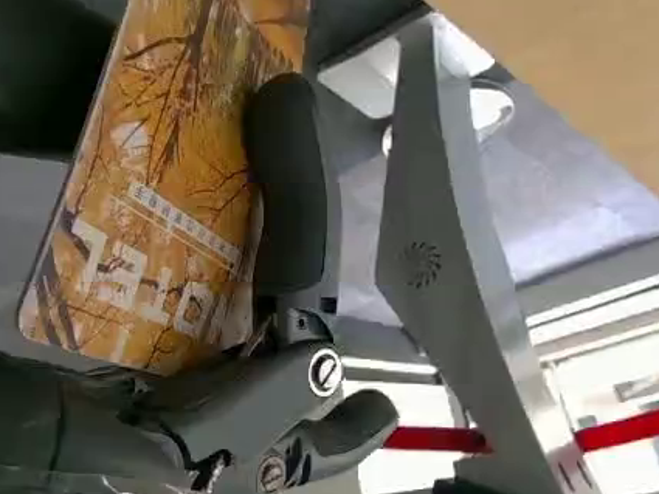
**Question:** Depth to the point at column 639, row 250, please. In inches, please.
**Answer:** ~137.4 in.

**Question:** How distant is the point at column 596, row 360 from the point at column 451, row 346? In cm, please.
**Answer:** ~299.4 cm.

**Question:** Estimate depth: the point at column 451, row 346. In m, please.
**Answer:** ~1.257 m.

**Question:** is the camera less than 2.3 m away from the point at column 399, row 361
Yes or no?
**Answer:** No.

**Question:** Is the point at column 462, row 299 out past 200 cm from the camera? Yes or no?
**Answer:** No.

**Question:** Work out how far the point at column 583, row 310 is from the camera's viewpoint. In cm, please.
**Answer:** ~383.7 cm.

